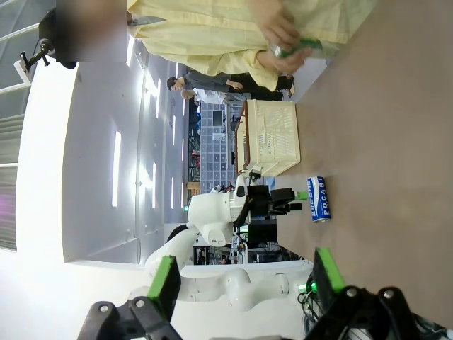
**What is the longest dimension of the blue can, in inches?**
5.1 in

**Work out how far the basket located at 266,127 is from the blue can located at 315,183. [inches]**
11.7 in

